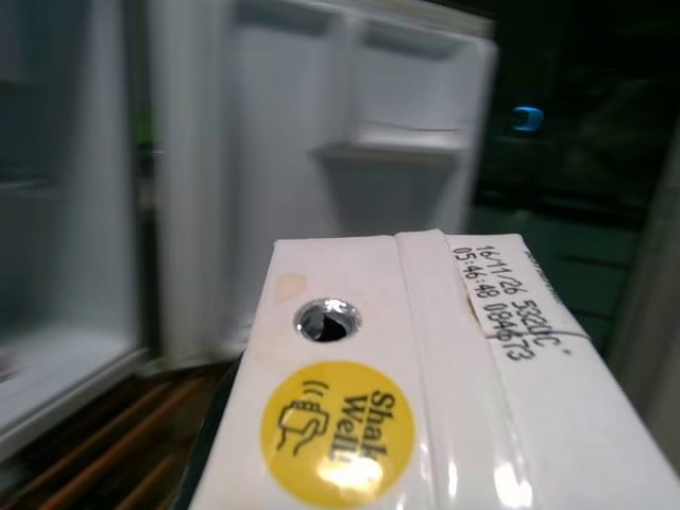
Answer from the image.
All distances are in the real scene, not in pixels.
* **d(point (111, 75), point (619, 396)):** 498 millimetres
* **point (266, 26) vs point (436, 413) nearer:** point (436, 413)
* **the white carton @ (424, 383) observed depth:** 65 millimetres
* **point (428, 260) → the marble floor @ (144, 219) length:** not in view
